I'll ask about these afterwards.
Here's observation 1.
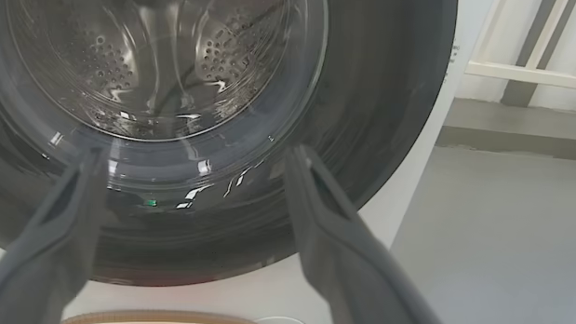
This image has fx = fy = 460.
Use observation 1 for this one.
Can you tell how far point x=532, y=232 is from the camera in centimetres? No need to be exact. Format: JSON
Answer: {"result_cm": 118}
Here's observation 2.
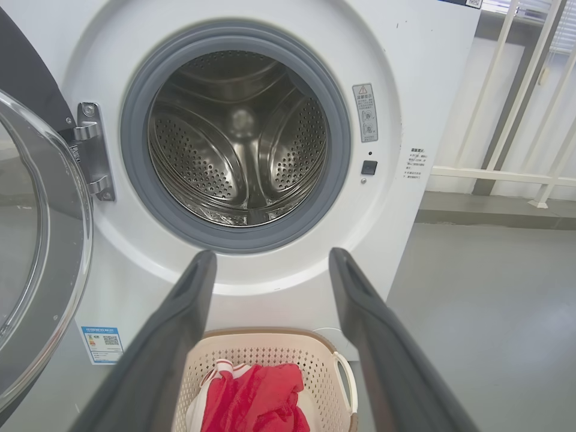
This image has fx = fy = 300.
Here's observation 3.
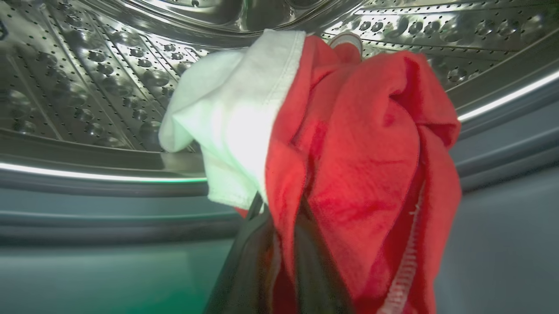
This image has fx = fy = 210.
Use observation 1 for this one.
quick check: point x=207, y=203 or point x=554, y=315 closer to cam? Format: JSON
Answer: {"result": "point x=207, y=203"}
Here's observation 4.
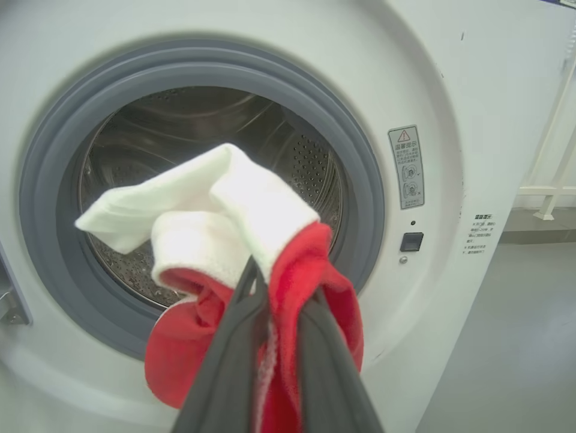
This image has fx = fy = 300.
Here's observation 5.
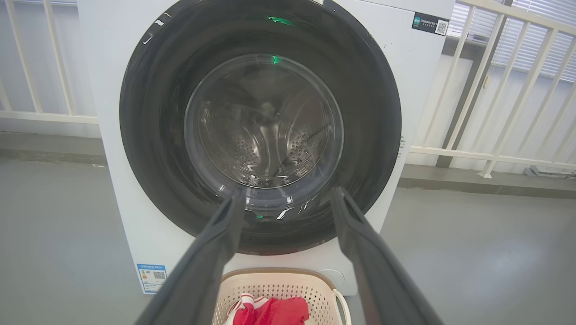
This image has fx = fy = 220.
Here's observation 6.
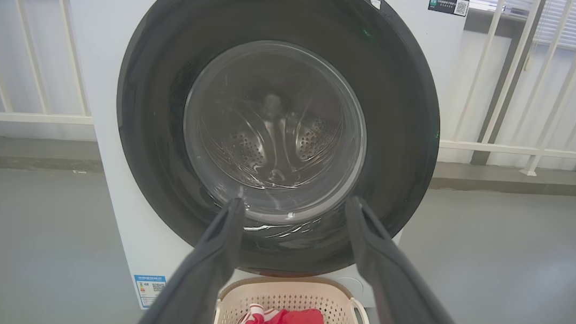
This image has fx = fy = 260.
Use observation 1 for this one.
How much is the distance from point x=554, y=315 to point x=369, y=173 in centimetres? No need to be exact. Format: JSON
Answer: {"result_cm": 69}
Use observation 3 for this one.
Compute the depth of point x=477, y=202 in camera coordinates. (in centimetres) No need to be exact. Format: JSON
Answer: {"result_cm": 22}
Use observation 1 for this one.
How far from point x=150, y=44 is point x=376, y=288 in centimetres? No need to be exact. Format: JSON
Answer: {"result_cm": 38}
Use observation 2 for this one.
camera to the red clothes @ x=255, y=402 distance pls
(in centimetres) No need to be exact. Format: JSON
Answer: {"result_cm": 45}
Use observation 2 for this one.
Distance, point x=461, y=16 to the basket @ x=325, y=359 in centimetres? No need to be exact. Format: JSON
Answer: {"result_cm": 56}
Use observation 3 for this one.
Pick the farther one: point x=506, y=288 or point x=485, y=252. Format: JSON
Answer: {"result": "point x=485, y=252"}
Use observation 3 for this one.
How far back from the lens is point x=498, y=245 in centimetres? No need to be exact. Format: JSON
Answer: {"result_cm": 20}
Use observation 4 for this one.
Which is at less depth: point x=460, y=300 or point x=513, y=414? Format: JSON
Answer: {"result": "point x=460, y=300"}
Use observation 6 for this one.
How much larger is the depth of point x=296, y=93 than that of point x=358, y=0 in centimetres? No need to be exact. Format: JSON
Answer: {"result_cm": 13}
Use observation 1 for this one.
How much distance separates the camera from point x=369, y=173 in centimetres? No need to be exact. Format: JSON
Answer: {"result_cm": 43}
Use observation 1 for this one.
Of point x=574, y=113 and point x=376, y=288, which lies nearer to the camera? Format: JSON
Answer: {"result": "point x=376, y=288"}
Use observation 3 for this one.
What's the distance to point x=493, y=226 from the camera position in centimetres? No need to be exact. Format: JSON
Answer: {"result_cm": 20}
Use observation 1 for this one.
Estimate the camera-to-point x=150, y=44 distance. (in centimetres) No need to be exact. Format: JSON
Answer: {"result_cm": 40}
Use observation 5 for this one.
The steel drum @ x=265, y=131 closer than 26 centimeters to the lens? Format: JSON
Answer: {"result": false}
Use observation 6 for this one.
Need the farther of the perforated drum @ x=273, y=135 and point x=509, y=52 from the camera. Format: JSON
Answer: {"result": "point x=509, y=52"}
